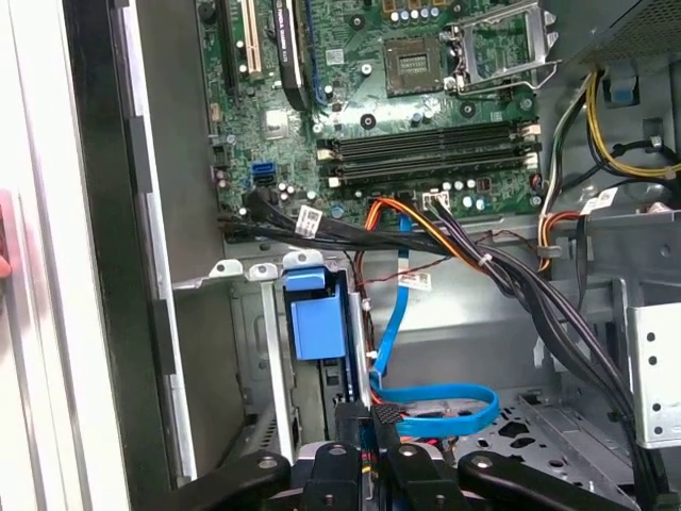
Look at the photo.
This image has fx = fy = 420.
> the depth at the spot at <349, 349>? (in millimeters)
I'd say 192 mm.
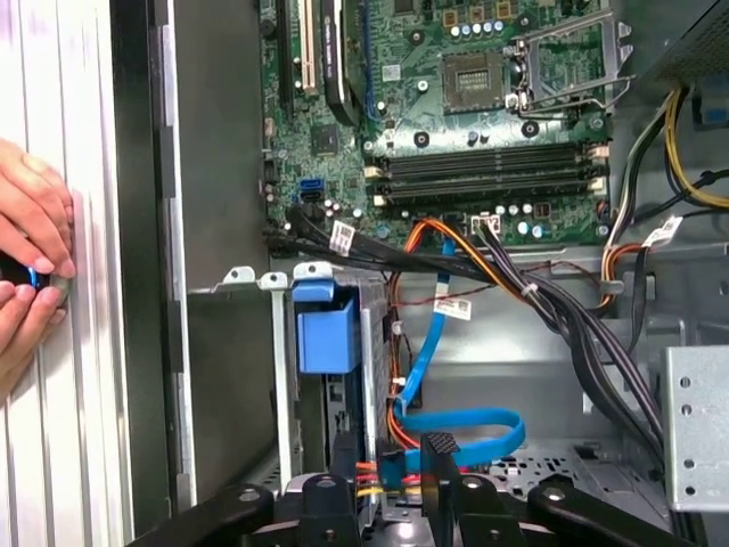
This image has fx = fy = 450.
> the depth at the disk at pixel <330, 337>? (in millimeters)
I'd say 196 mm.
